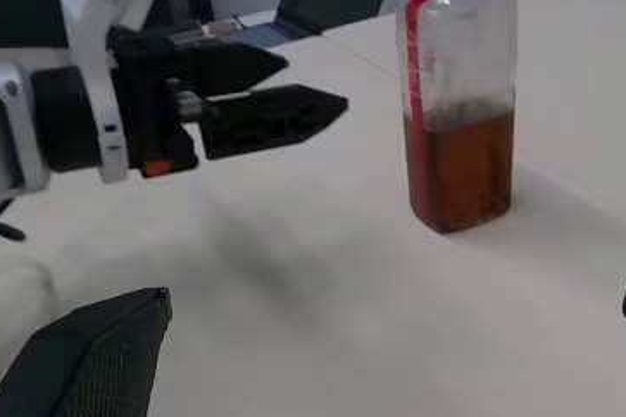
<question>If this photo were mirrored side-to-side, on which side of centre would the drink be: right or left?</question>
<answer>left</answer>
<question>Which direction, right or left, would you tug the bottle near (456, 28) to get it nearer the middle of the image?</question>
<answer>left</answer>
